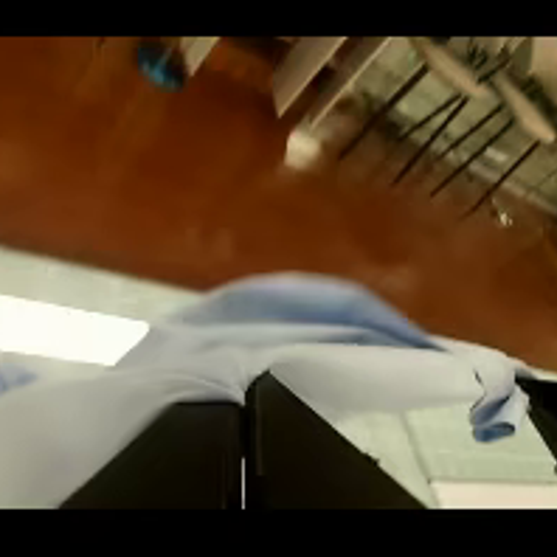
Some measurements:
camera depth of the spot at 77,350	29 in
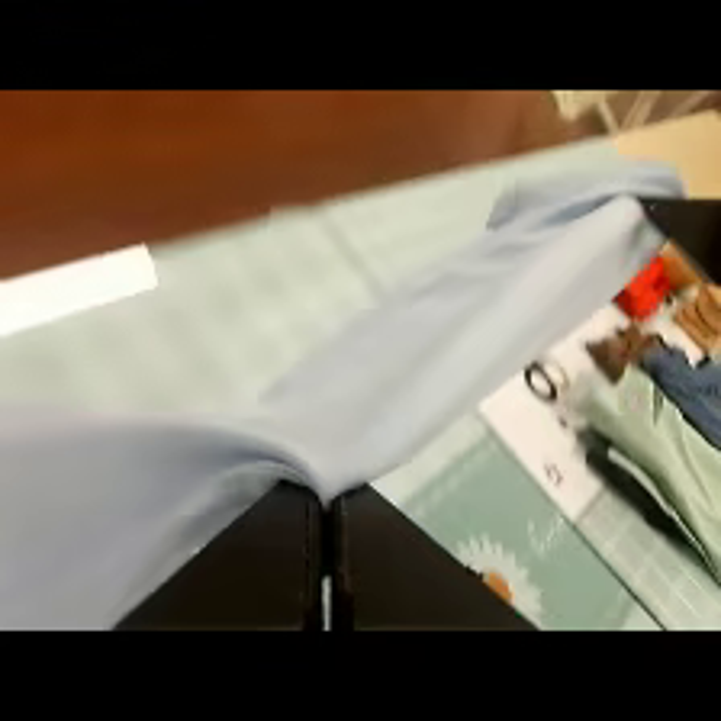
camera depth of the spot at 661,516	42 in
